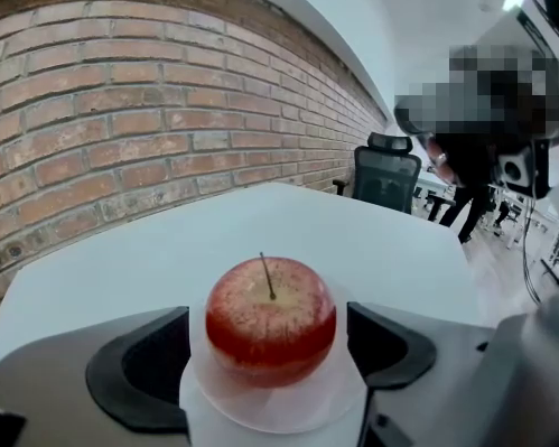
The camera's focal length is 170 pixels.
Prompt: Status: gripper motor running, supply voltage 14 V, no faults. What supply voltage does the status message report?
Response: 14 V

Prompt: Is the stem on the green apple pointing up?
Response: The apple is red, not green, and its stem points up.

Prompt: Judging by depth only, is pixel x=365, y=269 nearer to the viewer than the white counter at x=253, y=227? Yes or no?
Response: yes

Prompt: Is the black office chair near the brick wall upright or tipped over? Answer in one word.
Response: Upright

Prompt: I need to know: is pixel x=408, y=122 nearer the camera than pixel x=138, y=282 is? Yes or no?
Response: yes

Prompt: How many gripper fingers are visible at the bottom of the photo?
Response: Two fingers

